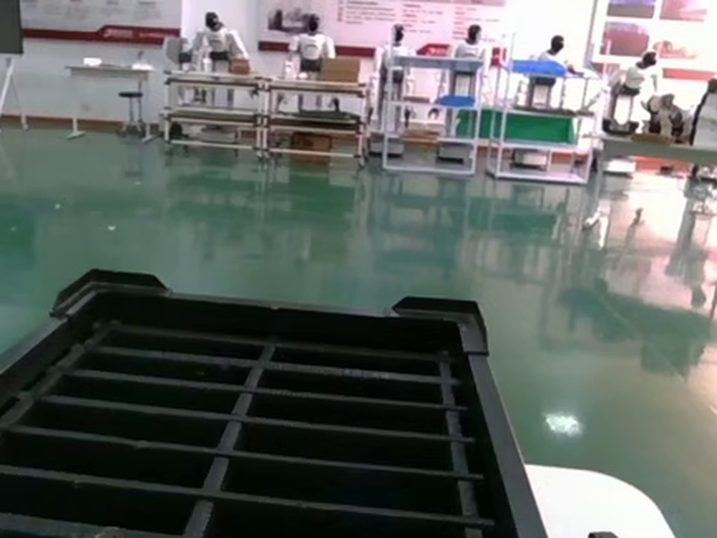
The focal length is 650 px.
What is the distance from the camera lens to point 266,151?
6.534m

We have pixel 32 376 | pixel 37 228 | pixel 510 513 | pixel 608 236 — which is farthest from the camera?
pixel 608 236

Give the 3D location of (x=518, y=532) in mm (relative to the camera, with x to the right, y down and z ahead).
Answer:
(73, 121, 304)

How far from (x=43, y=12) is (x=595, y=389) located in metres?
6.902

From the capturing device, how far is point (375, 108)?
6514 millimetres

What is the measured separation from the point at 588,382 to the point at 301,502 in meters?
2.345

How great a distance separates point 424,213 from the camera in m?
4.782

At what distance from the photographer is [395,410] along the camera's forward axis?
44.7 cm

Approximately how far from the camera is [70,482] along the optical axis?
0.343m

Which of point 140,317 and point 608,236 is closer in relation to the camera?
point 140,317

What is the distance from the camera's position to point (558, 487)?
55.9cm

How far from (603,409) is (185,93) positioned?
5.532 metres

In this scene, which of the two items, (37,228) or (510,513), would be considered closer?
(510,513)

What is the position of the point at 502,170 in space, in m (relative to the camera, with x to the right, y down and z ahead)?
(1.413, -0.980, 6.558)

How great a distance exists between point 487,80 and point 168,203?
3.518 meters

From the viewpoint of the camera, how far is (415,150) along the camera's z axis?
6611 millimetres

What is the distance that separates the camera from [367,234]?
411.6 centimetres

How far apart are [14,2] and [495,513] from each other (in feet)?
25.196

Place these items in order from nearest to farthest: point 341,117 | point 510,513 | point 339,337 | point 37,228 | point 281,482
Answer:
point 510,513
point 281,482
point 339,337
point 37,228
point 341,117

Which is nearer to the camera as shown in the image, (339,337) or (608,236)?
(339,337)

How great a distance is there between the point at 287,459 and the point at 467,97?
6.135 metres

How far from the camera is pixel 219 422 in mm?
415

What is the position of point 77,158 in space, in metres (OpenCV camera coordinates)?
(-2.519, -0.989, 5.656)
